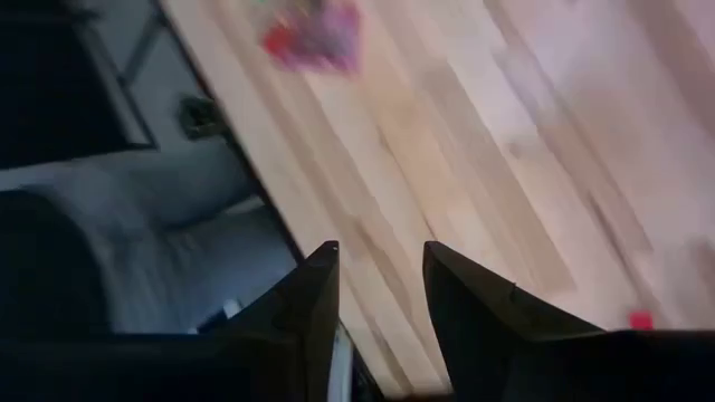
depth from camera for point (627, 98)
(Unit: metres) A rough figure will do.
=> 0.24 m
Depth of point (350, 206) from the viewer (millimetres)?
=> 406 mm
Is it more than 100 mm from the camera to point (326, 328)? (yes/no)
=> No
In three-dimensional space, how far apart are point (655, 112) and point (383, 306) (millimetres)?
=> 309 mm
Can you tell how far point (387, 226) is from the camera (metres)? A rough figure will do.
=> 0.39 m
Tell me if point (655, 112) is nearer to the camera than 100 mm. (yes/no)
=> No
